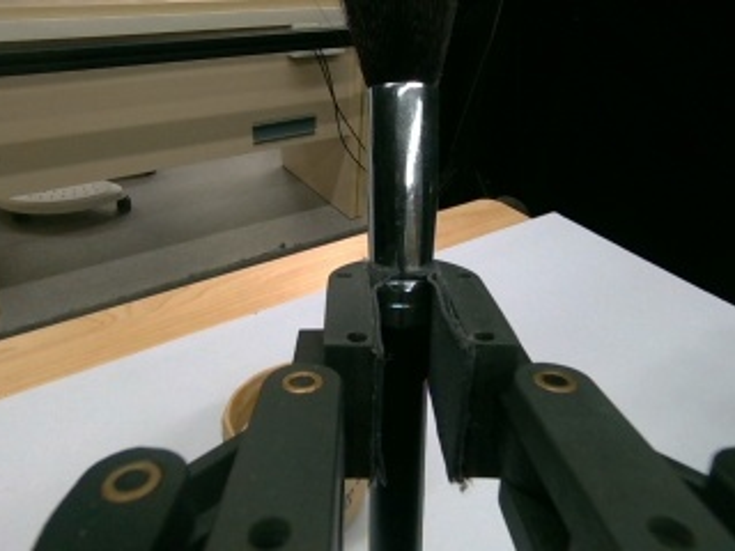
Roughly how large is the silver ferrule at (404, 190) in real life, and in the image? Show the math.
True size ≈ 3.1 cm
Endpoints: (404, 83), (404, 274)
Size in pixels = 274 − 83 = 191 px
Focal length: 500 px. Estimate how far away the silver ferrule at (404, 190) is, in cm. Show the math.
Distance = focal length × true size / size in pixels = 500 × 3.1 / 191 = 8.1 cm
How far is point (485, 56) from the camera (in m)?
1.323
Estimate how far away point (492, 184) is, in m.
1.610
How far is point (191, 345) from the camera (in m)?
0.399
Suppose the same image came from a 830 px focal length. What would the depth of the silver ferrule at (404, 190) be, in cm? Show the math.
Distance = focal length × true size / size in pixels = 830 × 3.1 / 191 = 13.5 cm
